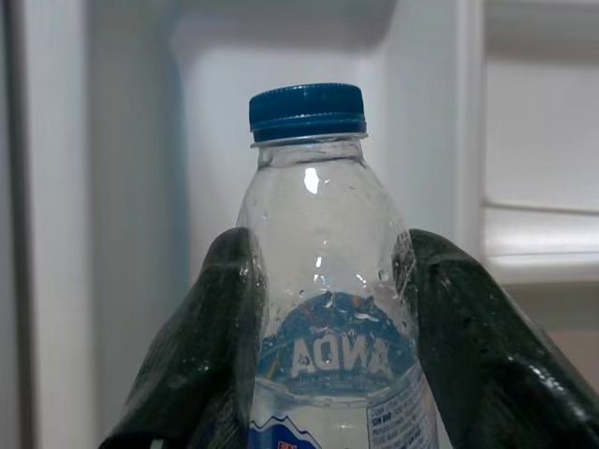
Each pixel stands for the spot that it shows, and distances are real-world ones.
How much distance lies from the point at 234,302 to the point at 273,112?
0.138ft

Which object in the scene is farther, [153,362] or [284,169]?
[284,169]

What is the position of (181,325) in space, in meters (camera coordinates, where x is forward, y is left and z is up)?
(0.064, 0.020, -0.018)

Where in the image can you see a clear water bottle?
[327,281]

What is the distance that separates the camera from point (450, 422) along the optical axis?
79mm

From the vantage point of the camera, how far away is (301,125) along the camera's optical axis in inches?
3.23

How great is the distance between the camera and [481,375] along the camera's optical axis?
0.203 ft

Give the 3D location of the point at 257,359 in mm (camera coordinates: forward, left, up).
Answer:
(84, 9, -31)

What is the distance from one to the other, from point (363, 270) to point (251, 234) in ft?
0.09

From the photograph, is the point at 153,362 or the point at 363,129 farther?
the point at 363,129

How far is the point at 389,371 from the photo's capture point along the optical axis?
0.08 m

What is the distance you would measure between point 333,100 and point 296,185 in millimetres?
21

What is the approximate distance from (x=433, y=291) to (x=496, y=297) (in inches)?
0.51

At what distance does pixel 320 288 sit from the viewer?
85 millimetres

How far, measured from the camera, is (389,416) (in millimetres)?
83

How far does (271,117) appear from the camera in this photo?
0.277ft

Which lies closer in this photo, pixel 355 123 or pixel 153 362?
pixel 153 362

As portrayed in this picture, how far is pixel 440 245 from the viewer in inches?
3.37
